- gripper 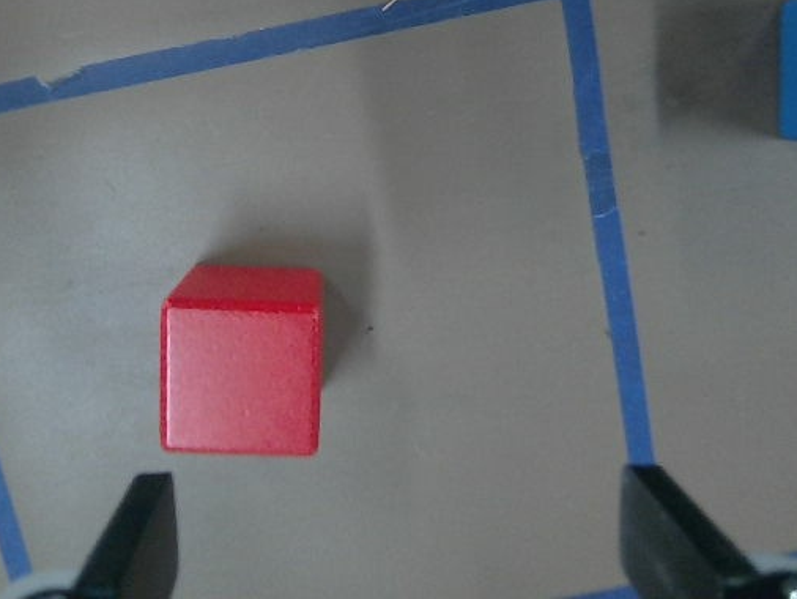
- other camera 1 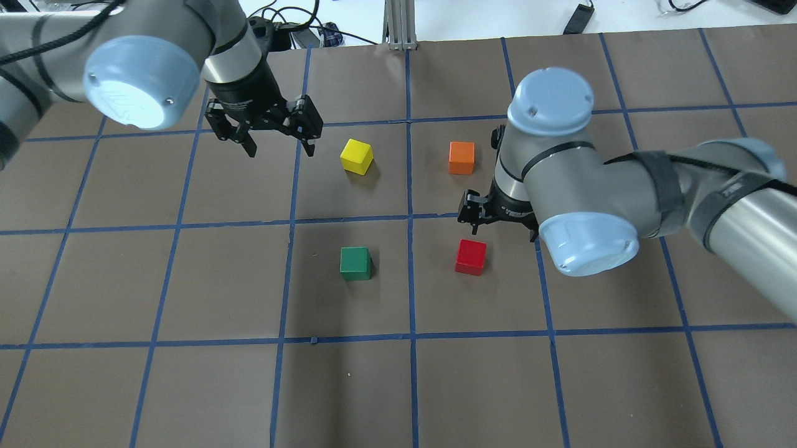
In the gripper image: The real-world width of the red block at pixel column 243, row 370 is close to 0.050 metres.
